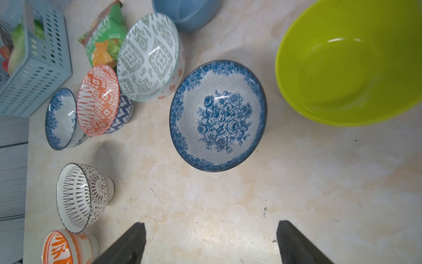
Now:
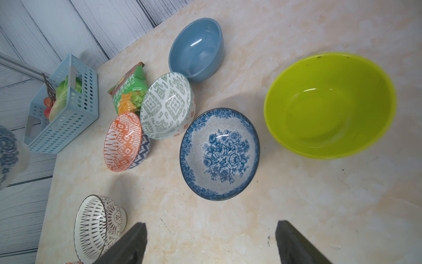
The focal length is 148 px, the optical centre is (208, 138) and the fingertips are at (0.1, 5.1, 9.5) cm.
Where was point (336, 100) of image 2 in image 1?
[365, 56]
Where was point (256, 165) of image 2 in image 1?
[261, 132]
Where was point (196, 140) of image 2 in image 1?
[189, 103]
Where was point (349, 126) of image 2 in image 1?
[375, 88]
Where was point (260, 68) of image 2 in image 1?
[270, 11]
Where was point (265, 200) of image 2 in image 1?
[264, 171]
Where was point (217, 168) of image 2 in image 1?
[213, 136]
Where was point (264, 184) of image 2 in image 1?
[265, 155]
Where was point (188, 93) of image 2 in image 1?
[176, 45]
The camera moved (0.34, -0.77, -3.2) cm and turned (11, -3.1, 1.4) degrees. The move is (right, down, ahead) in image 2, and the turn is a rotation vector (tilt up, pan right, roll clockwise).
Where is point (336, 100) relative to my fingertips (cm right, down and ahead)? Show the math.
Same point in image 1: (365, 56)
Lens distortion: small
Corrected for the turn = (365, 56) rotated by (-11, 3.1, -1.4) degrees = (366, 83)
Shift in x = 366 − 336 = 30 px
Pixels from centre = 366 − 208 = 158 px
Depth = (focal length × move right − pixels from centre × move ahead) / shift = (148 × 0.34 − 158 × (-3.2)) / 30 = (50.32 − (-505.6)) / 30 = 555.92 / 30 = 18.5 cm
Right of the camera ≈ 16.0 cm
Down from the camera ≈ -4.4 cm
Offset = (right, down, depth) − fingertips = (16.0, -4.4, 18.5) − (0.1, 5.1, 9.5) = (15.9, -9.5, 9.0) cm
Is that point where the fingertips would close? no
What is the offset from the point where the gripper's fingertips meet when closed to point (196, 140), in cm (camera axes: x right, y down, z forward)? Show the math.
Same point in image 1: (189, 103)
Lens distortion: small
Corrected for the turn = (189, 103) rotated by (-11, 3.1, -1.4) degrees = (197, 133)
Shift in y = 133 − 140 = -7 px, too small to triangulate
Estimated depth ≈ 21.9 cm
Right of the camera = (x − centre x) × depth / focal length = (196 − 208) × 21.9 / 148 = -1.8 cm
Down from the camera = (y − centre y) × depth / focal length = (140 − 138) × 21.9 / 148 = 0.3 cm
Offset = (right, down, depth) − fingertips = (-1.8, 0.3, 21.9) − (0.1, 5.1, 9.5) = (-1.9, -4.8, 12.4) cm
Is that point where the fingertips would close? no
